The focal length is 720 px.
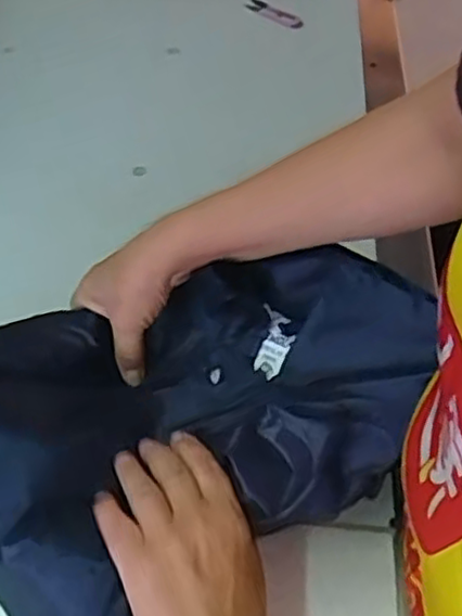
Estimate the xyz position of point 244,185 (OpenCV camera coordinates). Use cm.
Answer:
(0.9, -8.2, 48.1)

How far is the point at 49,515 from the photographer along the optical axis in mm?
417

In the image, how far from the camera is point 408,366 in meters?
0.450

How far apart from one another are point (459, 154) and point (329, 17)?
0.753 metres

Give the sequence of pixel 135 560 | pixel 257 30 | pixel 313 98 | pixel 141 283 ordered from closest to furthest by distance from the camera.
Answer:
pixel 135 560 → pixel 141 283 → pixel 257 30 → pixel 313 98

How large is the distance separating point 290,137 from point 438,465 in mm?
834

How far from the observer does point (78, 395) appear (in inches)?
19.58

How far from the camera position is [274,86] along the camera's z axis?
3.421 feet

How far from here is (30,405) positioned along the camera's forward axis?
477 millimetres

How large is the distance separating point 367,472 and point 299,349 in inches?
3.35

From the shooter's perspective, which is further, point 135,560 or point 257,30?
point 257,30

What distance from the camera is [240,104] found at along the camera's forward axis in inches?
40.10

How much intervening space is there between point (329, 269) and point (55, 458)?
0.697ft

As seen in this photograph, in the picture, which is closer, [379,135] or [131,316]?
[379,135]

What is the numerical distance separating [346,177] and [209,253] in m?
0.104

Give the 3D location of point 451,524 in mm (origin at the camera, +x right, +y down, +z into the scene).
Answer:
(84, 82, 292)

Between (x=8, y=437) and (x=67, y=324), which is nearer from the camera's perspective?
(x=8, y=437)

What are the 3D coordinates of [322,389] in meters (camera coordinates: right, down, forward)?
(0.057, 0.050, 0.465)

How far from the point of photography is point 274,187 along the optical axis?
474 millimetres

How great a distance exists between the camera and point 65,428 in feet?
1.543

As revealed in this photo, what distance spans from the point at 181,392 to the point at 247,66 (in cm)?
64.4

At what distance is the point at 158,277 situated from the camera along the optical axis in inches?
19.40

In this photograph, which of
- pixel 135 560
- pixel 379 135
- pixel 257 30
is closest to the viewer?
pixel 135 560
